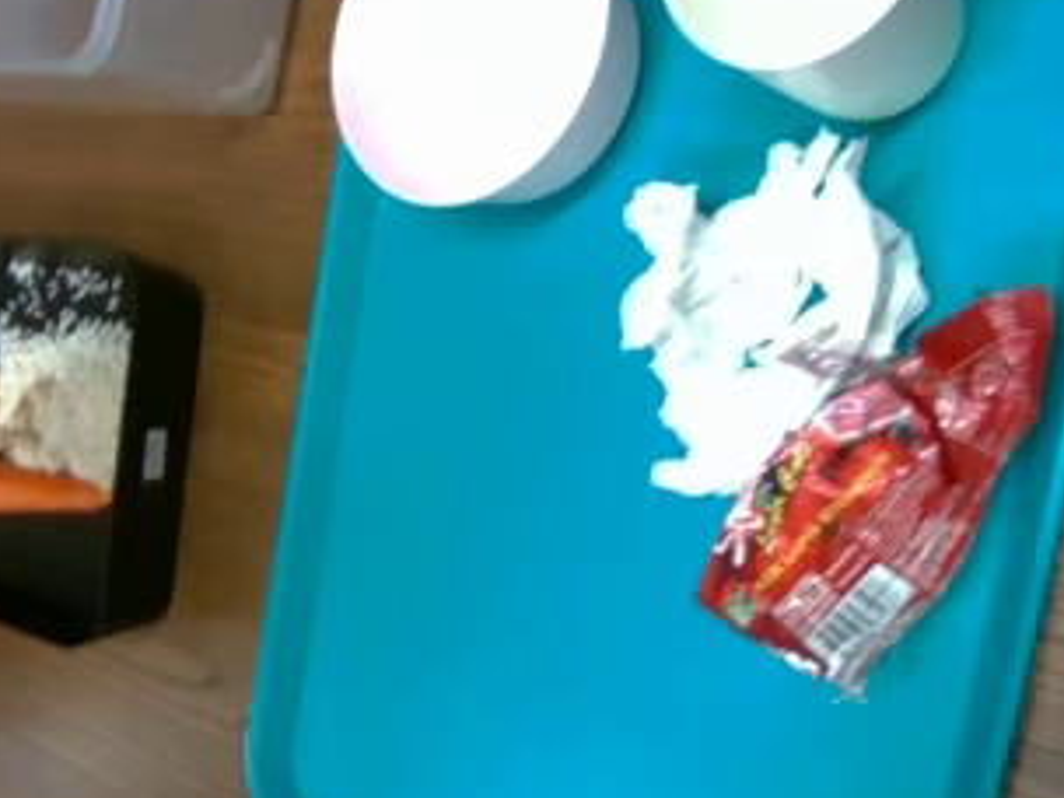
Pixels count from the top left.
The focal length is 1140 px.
The longest side of the red wrapper is approximately five inches.
Relative to the camera, the white tissue at pixel [722, 309] sits at a depth of fourteen inches.
Measured from the camera, the red wrapper is thirteen inches away.
The camera is separated from the black tray by twenty-three inches.
The red wrapper is approximately two inches in width.
